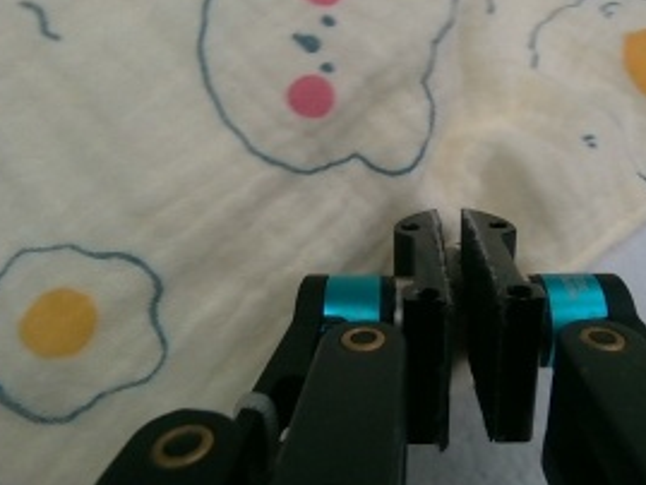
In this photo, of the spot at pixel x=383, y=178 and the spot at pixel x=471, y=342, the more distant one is the spot at pixel x=383, y=178.
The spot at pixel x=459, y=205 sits 4 in from the camera.
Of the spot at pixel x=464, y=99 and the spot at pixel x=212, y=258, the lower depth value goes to the spot at pixel x=212, y=258.
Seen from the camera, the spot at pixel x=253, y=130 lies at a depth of 5 in.
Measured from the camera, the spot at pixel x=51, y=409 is 4 in away.
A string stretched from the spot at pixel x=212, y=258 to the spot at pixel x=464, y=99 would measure 3 in.
